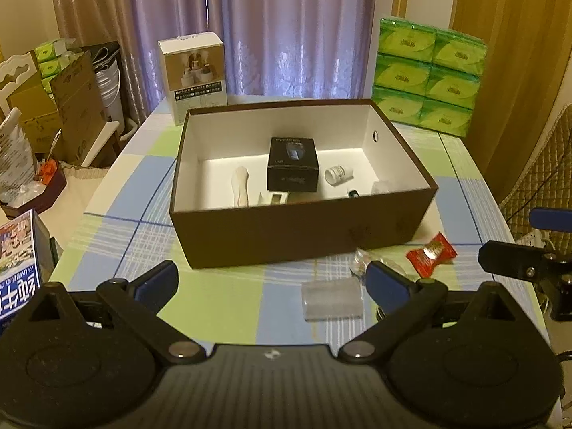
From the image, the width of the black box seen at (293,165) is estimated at 78 mm.
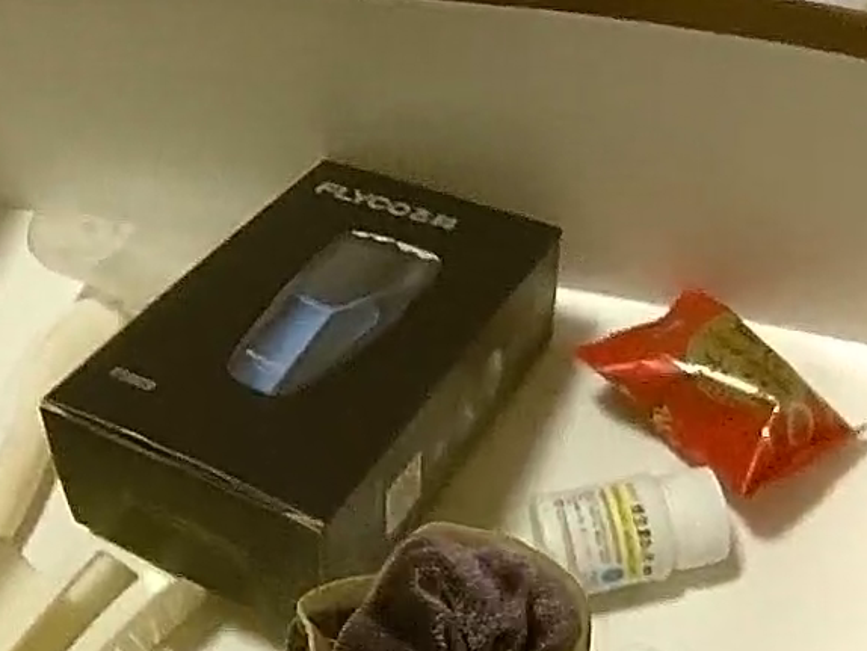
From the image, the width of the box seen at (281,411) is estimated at 87 mm.
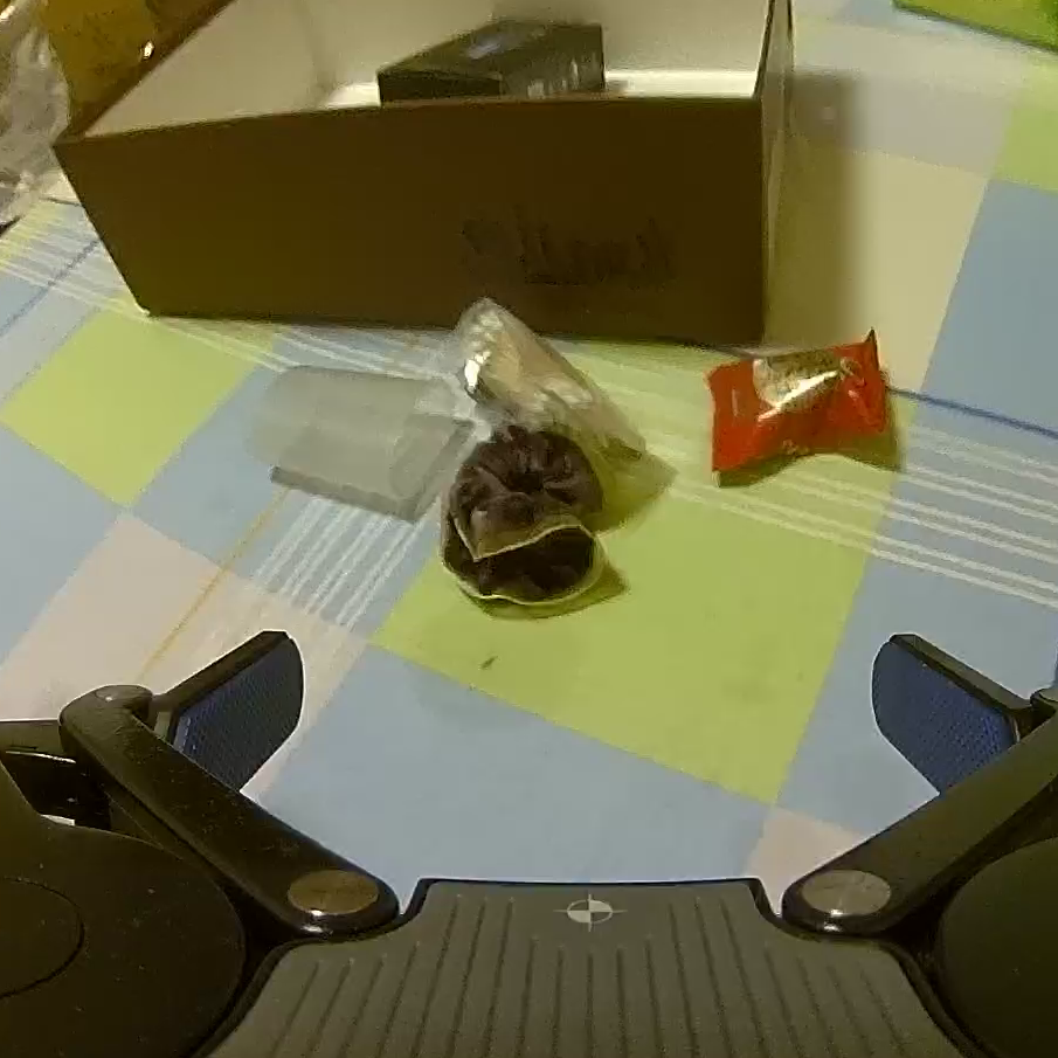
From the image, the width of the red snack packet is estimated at 38 mm.
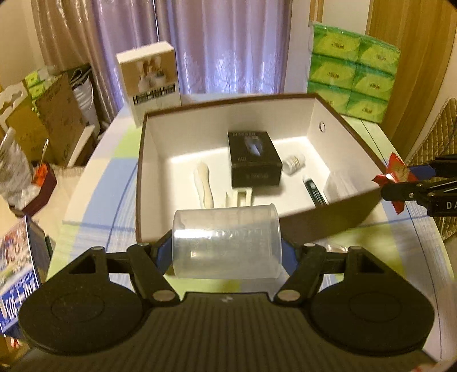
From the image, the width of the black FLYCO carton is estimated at 80 mm.
